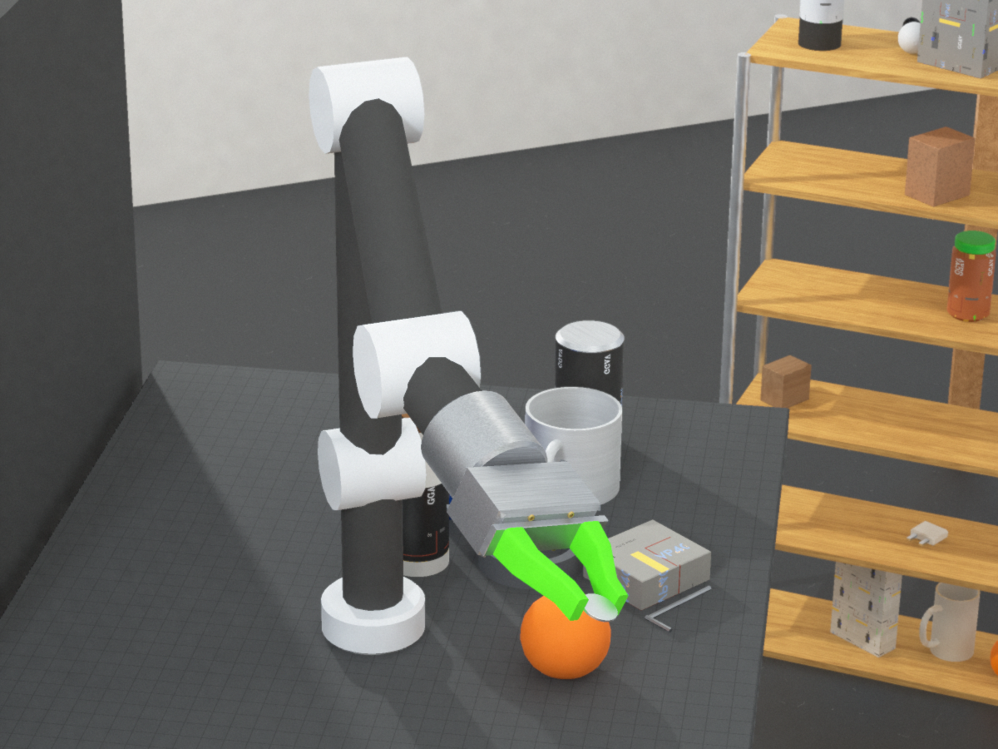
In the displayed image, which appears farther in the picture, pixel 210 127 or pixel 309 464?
pixel 210 127

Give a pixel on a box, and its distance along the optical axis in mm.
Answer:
(657, 563), 2332 mm

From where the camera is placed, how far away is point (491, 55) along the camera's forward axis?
5.81 metres

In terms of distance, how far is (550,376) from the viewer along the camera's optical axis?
16.063 feet

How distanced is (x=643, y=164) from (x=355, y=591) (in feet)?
12.16

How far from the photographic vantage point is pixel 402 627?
2241 mm

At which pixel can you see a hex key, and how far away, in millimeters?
(673, 606), 2320 millimeters

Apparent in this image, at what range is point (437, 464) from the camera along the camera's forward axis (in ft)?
5.95

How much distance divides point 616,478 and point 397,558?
1.088 ft

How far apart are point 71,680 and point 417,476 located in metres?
0.34

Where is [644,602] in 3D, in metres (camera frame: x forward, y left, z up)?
(2.316, -0.128, -0.199)

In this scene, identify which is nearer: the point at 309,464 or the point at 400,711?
the point at 400,711

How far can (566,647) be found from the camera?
7.142ft

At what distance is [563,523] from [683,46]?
14.176 ft

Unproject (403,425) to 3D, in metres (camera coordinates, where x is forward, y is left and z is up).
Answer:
(2.203, 0.079, -0.043)

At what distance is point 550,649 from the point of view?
2180mm

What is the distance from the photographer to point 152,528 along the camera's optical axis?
96.05 inches

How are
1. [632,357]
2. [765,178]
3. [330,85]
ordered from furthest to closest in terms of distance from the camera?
[632,357], [765,178], [330,85]

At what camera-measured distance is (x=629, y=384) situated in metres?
4.87
